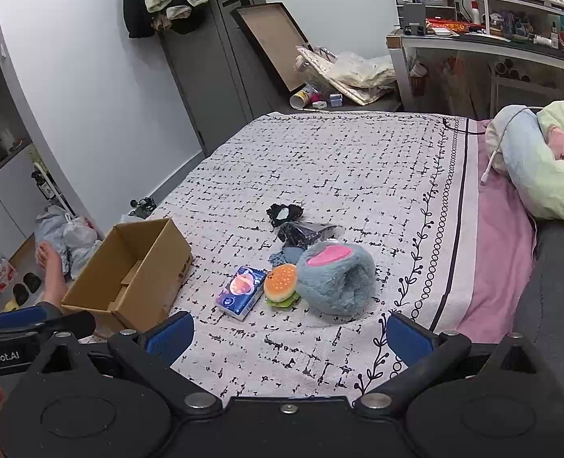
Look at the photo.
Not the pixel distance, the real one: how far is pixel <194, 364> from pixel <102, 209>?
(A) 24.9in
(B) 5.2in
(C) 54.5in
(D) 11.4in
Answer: C
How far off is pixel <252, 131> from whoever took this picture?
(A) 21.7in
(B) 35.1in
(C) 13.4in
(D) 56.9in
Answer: B
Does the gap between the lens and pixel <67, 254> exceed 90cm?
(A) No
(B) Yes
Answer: B
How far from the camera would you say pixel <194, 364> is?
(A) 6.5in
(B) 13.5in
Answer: B
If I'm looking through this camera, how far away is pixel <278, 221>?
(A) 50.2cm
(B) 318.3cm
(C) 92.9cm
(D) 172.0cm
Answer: A
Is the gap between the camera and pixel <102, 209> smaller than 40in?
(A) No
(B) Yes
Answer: A
